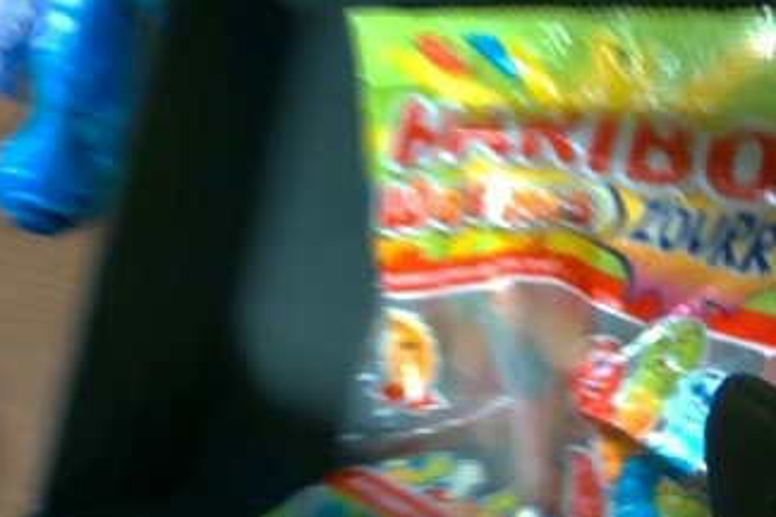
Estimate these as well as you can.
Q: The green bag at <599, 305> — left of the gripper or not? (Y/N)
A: N
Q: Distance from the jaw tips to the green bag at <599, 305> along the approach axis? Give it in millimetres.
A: 102
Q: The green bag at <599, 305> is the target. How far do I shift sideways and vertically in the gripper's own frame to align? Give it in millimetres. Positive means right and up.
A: [76, -52]
